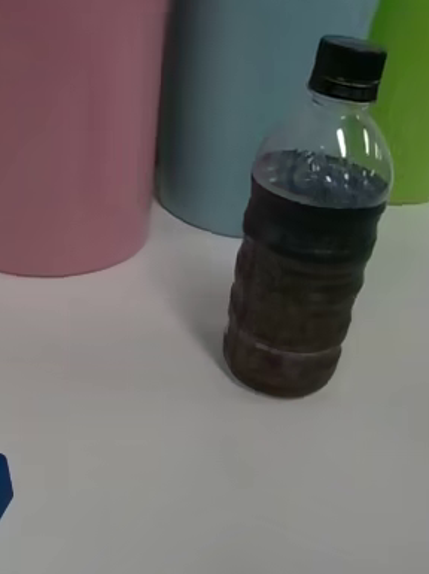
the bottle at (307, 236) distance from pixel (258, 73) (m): 0.18
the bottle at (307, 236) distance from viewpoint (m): 0.27
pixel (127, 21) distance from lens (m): 0.33
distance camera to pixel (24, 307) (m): 0.37
